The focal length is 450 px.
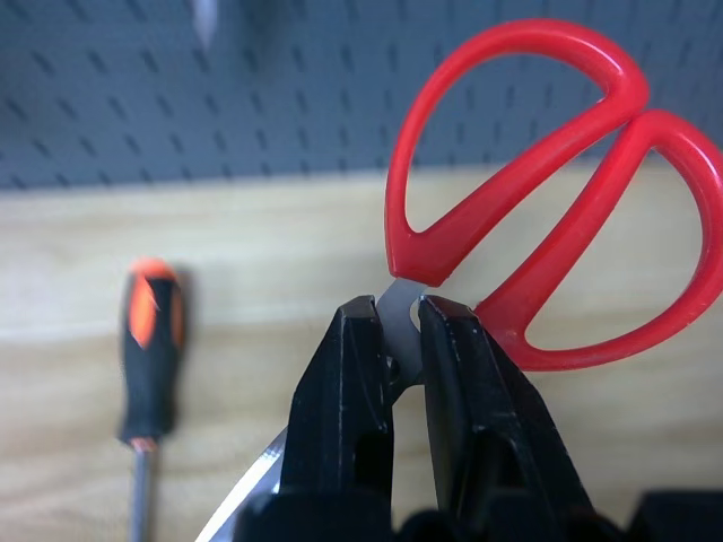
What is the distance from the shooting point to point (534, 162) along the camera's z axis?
0.096m

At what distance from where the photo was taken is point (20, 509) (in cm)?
18.6

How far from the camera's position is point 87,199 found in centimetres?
28.1

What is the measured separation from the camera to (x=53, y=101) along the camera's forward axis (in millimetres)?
233

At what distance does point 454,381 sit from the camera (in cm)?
7.3

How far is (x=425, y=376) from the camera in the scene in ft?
0.295

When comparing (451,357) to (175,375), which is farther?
(175,375)

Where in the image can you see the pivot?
(393, 366)

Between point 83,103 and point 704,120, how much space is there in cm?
38.1

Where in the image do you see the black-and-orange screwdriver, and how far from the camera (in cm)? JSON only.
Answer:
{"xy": [153, 340], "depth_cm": 21.0}

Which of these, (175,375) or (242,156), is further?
(242,156)

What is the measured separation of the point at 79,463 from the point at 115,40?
0.198 meters

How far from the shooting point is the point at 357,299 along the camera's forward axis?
0.100 metres

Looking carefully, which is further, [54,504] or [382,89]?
[382,89]

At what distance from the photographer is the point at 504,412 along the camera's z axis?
0.223 ft

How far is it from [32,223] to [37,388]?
4.44 inches

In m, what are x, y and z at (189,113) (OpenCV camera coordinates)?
(-0.095, -0.091, 0.247)

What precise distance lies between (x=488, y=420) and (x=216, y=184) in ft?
0.857

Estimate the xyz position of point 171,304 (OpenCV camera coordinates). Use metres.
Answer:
(-0.094, 0.015, 0.222)
